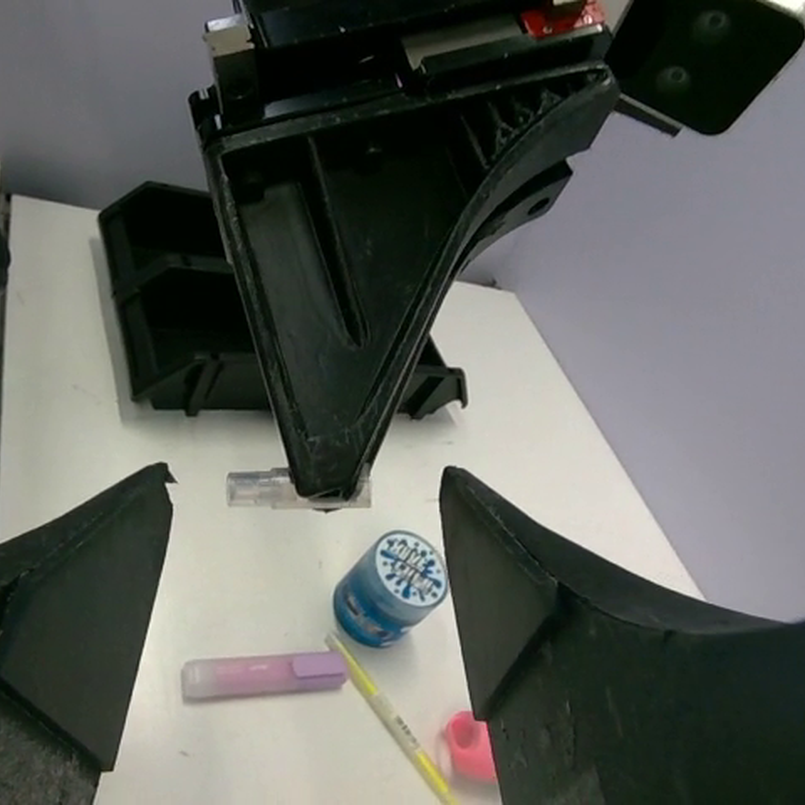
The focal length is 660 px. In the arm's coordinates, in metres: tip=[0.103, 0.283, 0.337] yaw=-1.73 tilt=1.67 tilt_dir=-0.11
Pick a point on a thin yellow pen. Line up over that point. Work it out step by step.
Thin yellow pen: pixel (378, 703)
Where the gripper would land: (302, 482)
Gap right in the image ≈ 0.183 m
Gap up in the image ≈ 0.097 m, after correcting for the viewing angle (in raw pixels, the point is below the landing spot)
Image right, in the arm's axes = (cos(yaw), sin(yaw)) = (cos(-1.73), sin(-1.73)) = (-0.159, -0.987)
Image up, in the arm's axes = (-sin(yaw), cos(yaw)) = (0.987, -0.159)
Move = gap right × image right + gap up × image up = 0.183 × (-0.159, -0.987) + 0.097 × (0.987, -0.159) = (0.067, -0.196) m
Goal = tip + move = (0.103, 0.283) + (0.067, -0.196) = (0.170, 0.087) m
Distance to move = √(0.067² + (-0.196)²) = 0.207 m
Already lined up (within 0.02 m)? 0.207 ≥ 0.02, so no
